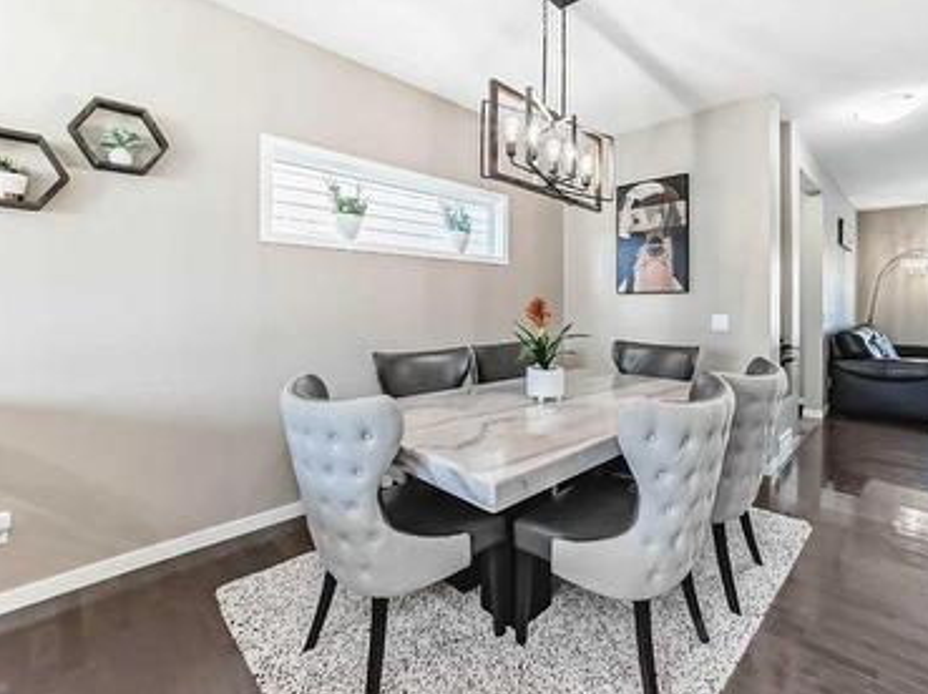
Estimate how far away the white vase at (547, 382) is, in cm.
214.4
